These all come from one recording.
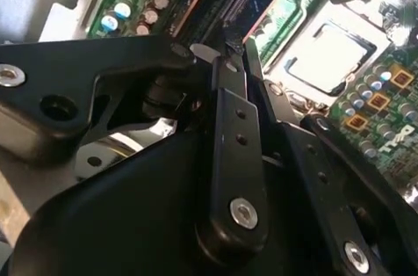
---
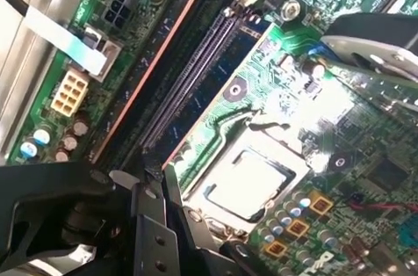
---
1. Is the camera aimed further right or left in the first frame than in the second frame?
left
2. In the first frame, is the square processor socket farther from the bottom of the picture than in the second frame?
yes
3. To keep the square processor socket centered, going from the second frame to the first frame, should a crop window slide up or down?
up
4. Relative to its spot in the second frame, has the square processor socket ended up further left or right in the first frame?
right
